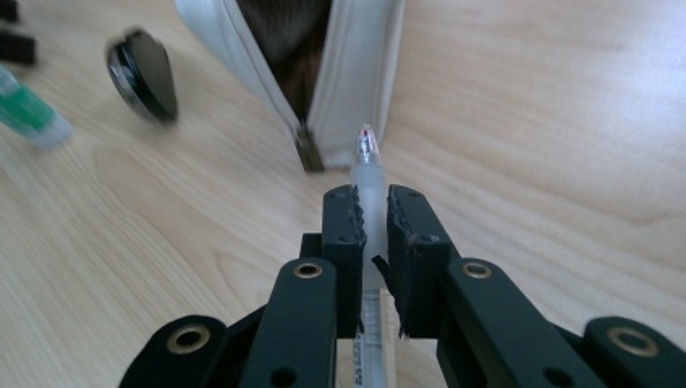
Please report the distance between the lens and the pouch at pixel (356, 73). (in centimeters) 13.3 cm
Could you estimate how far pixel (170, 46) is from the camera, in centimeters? 27.5 cm
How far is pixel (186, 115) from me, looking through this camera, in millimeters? 227 mm
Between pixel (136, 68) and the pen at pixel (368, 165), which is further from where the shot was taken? pixel (136, 68)
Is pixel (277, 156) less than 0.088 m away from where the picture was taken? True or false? false
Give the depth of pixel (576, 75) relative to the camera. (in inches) 7.5 in
